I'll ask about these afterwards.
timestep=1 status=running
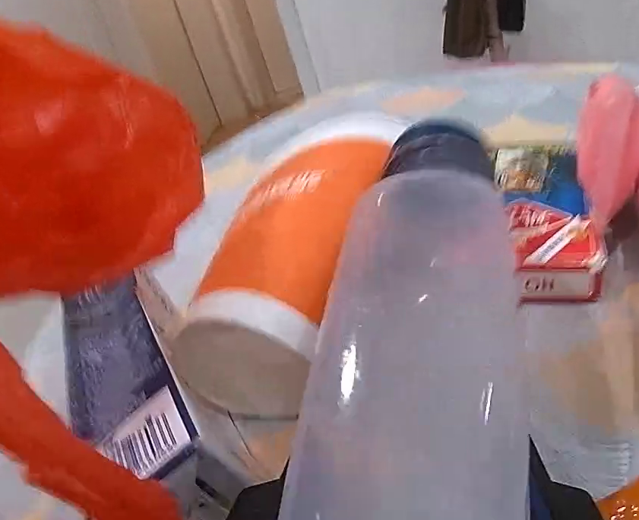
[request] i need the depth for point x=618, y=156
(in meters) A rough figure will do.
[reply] 0.13 m
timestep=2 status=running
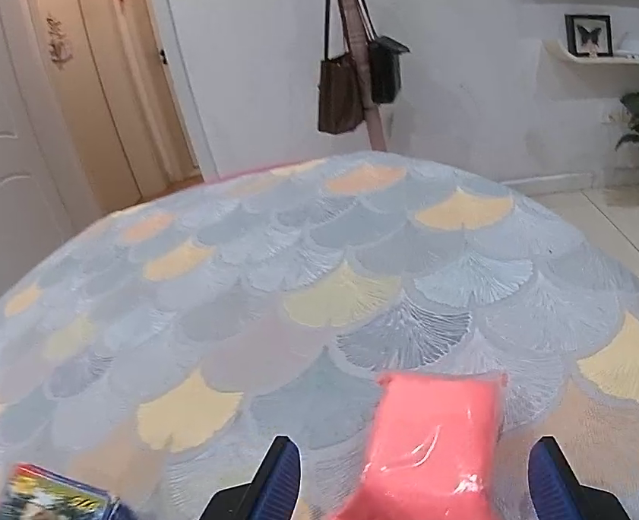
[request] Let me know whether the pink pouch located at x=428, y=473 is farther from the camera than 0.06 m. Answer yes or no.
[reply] Yes
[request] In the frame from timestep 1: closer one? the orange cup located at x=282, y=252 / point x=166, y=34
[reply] The orange cup located at x=282, y=252
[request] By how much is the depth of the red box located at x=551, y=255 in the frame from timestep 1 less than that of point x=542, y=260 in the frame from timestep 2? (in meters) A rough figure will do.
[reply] 0.06 m
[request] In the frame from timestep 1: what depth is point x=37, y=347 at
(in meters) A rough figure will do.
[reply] 0.27 m
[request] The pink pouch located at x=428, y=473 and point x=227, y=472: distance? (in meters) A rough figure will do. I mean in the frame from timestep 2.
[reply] 0.08 m
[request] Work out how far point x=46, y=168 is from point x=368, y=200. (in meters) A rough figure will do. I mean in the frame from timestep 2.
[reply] 2.09 m
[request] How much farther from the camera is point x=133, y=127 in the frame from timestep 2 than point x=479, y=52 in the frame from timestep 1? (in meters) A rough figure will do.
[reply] 1.81 m
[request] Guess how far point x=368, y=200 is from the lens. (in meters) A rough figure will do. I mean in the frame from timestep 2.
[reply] 0.31 m
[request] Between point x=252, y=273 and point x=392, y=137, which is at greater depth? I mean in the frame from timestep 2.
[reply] Point x=392, y=137
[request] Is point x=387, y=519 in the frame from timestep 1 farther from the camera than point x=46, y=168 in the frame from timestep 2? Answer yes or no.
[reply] No
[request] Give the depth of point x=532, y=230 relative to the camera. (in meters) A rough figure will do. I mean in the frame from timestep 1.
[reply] 0.15 m
